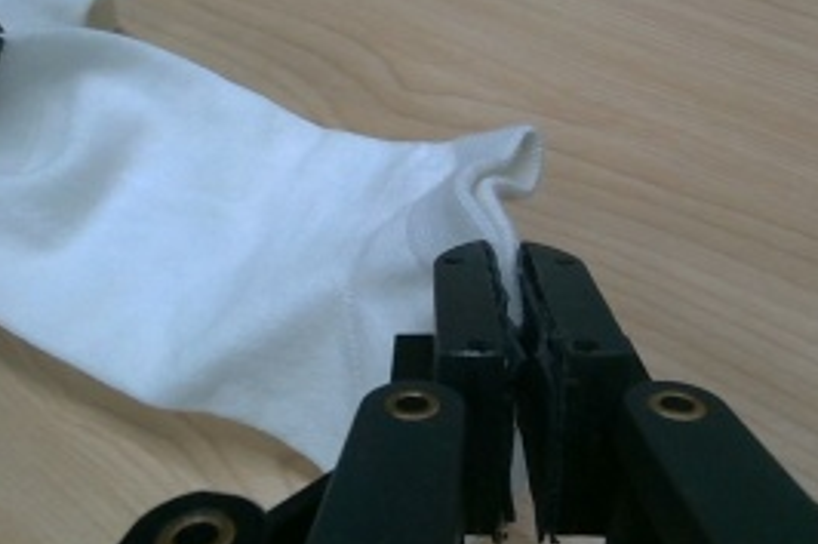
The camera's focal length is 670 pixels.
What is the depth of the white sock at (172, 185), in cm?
16.4
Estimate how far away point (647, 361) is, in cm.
15.8
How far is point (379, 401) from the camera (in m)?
0.07
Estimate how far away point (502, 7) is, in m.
0.24
